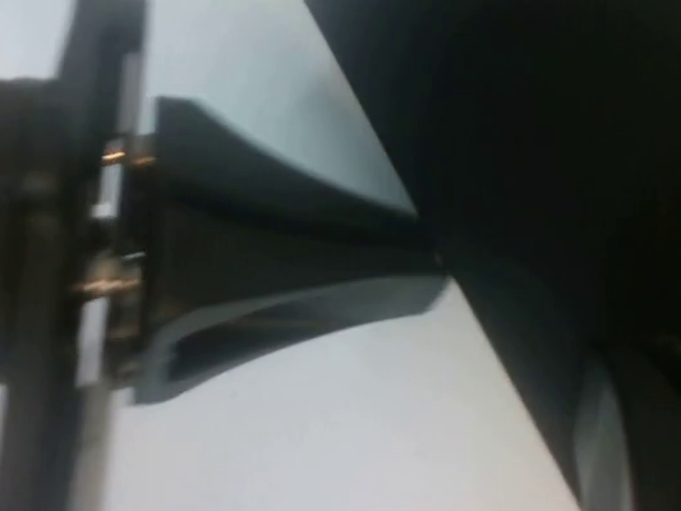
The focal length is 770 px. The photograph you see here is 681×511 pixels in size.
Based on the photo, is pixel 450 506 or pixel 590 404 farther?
pixel 450 506

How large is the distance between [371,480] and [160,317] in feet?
0.342

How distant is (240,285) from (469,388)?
7.7cm

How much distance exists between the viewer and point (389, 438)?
0.219 metres

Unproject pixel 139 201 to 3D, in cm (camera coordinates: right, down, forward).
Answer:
(-4.1, -1.1, 16.0)

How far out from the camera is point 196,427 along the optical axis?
0.854 ft

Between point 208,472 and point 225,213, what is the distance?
0.416ft

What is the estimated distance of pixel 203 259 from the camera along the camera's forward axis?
15.5 cm

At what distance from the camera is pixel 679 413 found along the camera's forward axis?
0.089 meters

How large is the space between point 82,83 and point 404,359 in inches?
4.39

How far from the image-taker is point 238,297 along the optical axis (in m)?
0.156

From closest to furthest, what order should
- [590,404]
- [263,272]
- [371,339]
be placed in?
[590,404], [263,272], [371,339]

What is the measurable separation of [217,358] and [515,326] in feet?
0.226

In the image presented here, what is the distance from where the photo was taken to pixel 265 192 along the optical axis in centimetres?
16.8

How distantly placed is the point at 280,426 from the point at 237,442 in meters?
0.019

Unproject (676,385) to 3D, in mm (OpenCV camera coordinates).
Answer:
(42, 16, 96)

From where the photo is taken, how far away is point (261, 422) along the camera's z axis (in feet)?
0.800

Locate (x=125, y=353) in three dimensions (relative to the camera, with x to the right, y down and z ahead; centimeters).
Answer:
(-4.3, 2.0, 15.7)

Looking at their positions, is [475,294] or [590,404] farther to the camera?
[475,294]

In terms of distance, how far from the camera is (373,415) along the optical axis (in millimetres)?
221

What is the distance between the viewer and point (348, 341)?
22.4 centimetres

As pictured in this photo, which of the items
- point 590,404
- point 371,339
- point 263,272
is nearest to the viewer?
point 590,404

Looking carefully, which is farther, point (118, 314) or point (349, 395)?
point (349, 395)
